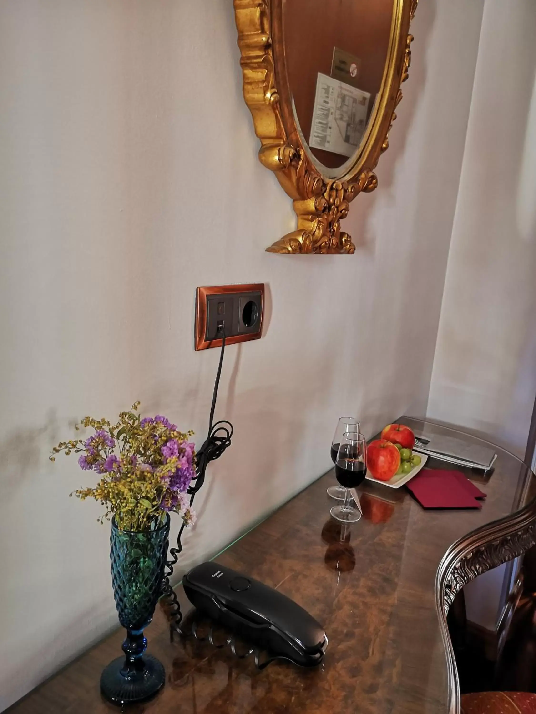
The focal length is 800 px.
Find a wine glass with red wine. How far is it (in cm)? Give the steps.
Pixel: (349, 473)
Opposite edges: (344, 520), (354, 431)
Size in the image = √((354 - 344)² + (520 - 431)²) = 90 px
True size ≈ 14.8 cm
Distance = focal length × true size / size in the image = 800 × 14.8 / 90 = 131.6 cm
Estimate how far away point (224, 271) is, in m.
1.141
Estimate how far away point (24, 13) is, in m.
0.865
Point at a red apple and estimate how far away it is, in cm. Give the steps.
Pixel: (382, 459)
Opposite edges: (379, 439), (386, 480)
Size in the image = √((386 - 379)² + (480 - 439)²) = 42 px
True size ≈ 7.6 cm
Distance = focal length × true size / size in the image = 800 × 7.6 / 42 = 144.8 cm
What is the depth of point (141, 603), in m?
0.959
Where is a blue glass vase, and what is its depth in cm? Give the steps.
Pixel: (135, 612)
Opposite edges: (129, 702), (141, 532)
Size in the image = √((141 - 129)² + (702 - 532)²) = 170 px
True size ≈ 20.6 cm
Distance = focal length × true size / size in the image = 800 × 20.6 / 170 = 96.9 cm
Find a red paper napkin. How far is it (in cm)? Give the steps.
Pixel: (444, 490)
Opposite edges: (407, 483), (485, 497)
Size in the image = √((485 - 407)² + (497 - 483)²) = 79 px
True size ≈ 14.4 cm
Distance = focal length × true size / size in the image = 800 × 14.4 / 79 = 145.8 cm
